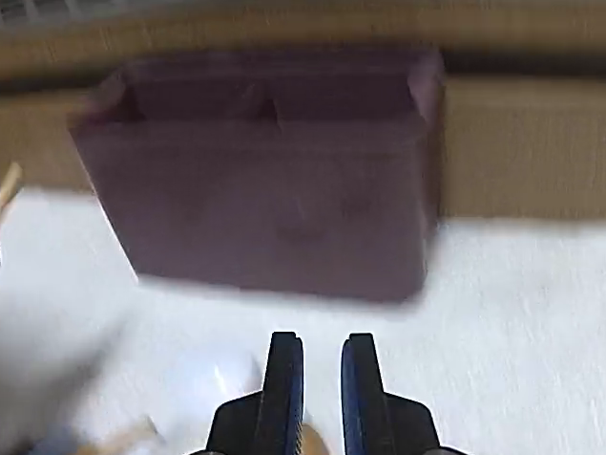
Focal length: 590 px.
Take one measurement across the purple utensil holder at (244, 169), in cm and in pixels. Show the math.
Real size ≈ 12.8 cm
Edges: (251, 289), (258, 51)
Size in the image = √((258 - 251)² + (289 - 51)²) = 238 px
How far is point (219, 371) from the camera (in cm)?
28.0
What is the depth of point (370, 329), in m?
0.29
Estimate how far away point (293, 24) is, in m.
0.30
